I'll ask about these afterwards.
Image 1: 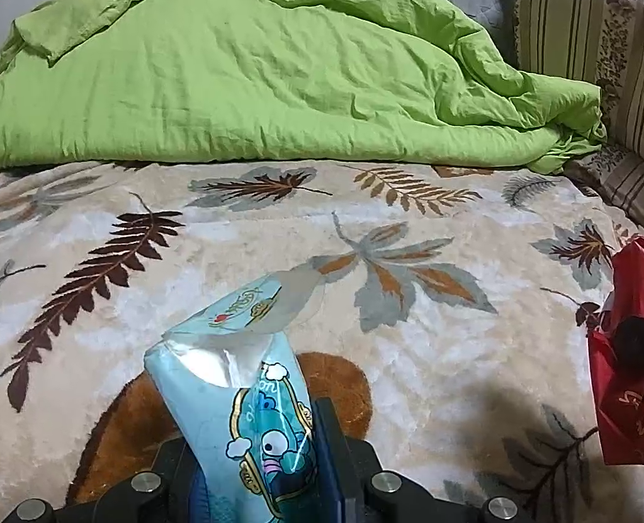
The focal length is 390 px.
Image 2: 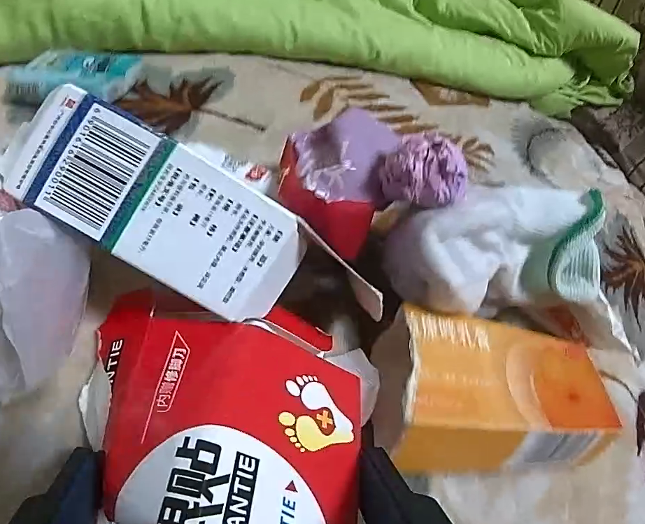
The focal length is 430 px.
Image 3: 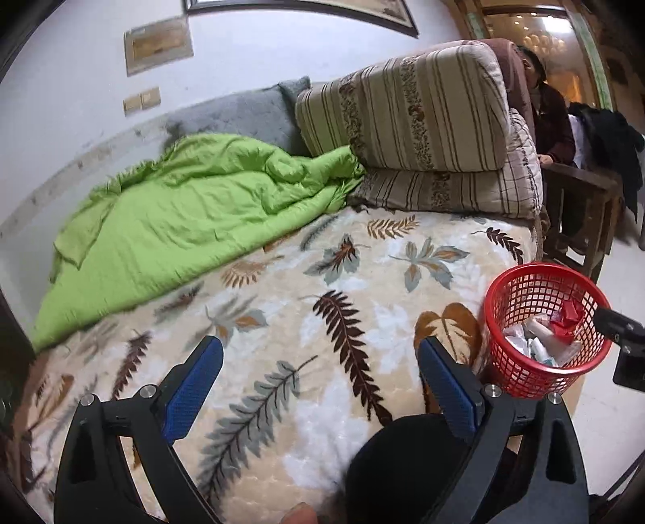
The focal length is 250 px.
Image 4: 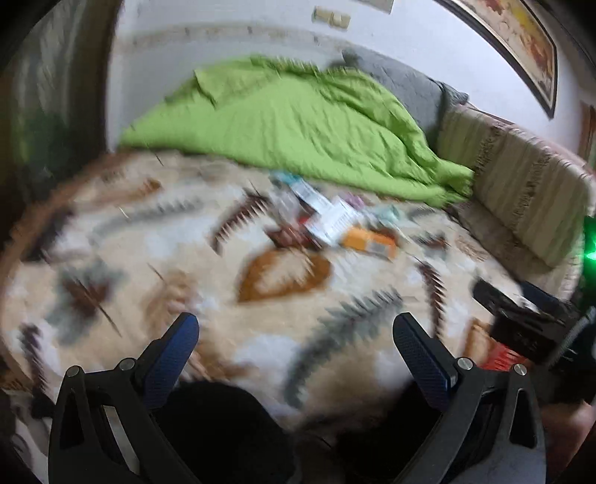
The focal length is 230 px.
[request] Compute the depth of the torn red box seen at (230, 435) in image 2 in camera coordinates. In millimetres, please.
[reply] 91
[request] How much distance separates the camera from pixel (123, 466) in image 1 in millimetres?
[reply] 124
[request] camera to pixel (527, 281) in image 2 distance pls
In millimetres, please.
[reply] 155
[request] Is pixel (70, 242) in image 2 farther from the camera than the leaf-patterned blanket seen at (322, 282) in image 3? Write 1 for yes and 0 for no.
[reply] 0
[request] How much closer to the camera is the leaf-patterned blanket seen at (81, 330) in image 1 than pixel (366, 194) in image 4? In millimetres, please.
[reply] 469
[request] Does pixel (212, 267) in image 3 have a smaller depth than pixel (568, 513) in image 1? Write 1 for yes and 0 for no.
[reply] 0
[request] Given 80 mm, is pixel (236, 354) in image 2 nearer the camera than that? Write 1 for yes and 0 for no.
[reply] 0
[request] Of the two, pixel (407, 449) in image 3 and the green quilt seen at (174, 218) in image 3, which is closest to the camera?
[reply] pixel (407, 449) in image 3
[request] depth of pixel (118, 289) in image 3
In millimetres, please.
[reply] 499
